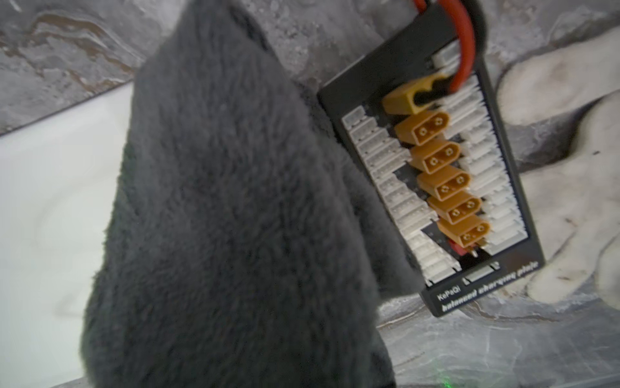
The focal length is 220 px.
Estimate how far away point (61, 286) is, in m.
0.137
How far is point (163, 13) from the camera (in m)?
0.098
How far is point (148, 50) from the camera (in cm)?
10.2
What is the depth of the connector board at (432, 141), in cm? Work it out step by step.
True span ≈ 13.5 cm
Opposite edges: (381, 45), (507, 283)
Span in pixels = √((507 - 381)² + (283 - 45)²) = 269 px
Depth = focal length × true span / span in pixels = 220 × 13.5 / 269 = 11.0 cm
